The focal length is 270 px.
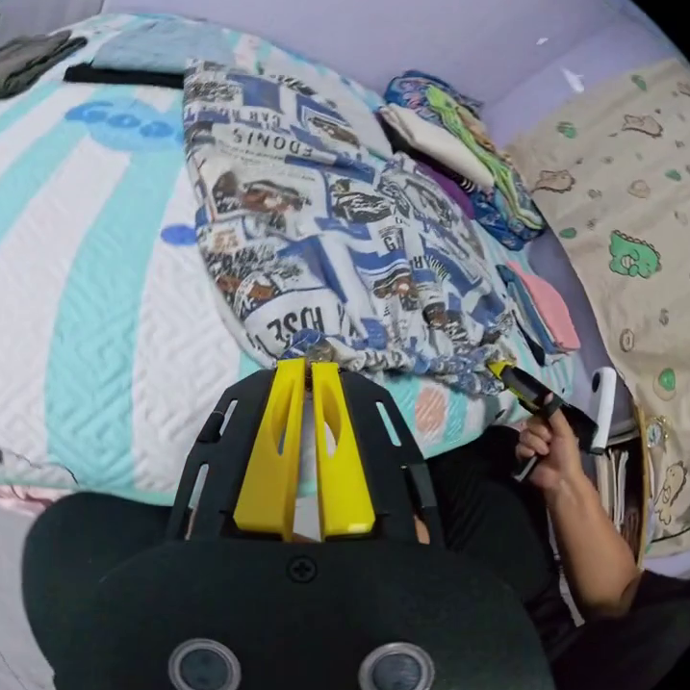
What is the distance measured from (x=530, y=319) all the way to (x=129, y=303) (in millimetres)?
1084

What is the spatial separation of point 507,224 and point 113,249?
144.9cm

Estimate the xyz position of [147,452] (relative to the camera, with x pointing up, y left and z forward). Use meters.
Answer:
(-0.081, 0.148, 0.159)

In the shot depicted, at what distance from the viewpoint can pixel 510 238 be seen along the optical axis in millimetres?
1200

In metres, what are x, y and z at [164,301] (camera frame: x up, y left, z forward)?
(0.038, 0.149, 0.192)

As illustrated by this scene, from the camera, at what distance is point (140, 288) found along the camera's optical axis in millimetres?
182

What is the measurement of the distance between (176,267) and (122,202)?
0.111 meters

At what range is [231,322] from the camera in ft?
0.717

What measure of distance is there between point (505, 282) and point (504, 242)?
0.455m

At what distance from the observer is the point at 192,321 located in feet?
0.663

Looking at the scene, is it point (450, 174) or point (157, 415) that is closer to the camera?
point (157, 415)

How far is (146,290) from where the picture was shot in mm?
185

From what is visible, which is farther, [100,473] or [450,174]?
[450,174]

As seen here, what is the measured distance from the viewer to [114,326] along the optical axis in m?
0.159

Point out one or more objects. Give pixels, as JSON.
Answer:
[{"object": "patterned shirt", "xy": [326, 228]}, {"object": "striped bed quilt", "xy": [27, 294]}]

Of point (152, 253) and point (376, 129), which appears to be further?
point (376, 129)

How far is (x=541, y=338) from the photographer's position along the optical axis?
83.0 cm

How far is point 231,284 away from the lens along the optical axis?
22.0 centimetres
